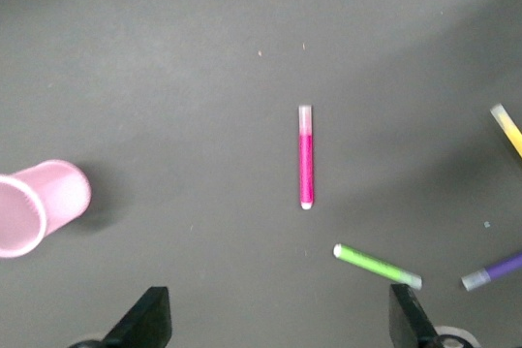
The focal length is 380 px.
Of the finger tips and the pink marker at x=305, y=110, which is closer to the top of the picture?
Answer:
The pink marker at x=305, y=110 is nearer the top of the picture than the finger tips.
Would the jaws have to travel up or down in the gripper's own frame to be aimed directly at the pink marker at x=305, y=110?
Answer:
You'd move up.
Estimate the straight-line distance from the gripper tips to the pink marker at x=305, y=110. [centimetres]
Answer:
My estimate: 33.8 cm.
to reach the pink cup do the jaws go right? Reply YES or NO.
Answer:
NO
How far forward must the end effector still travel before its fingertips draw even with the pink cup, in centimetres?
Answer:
23.3 cm from the fingertips.
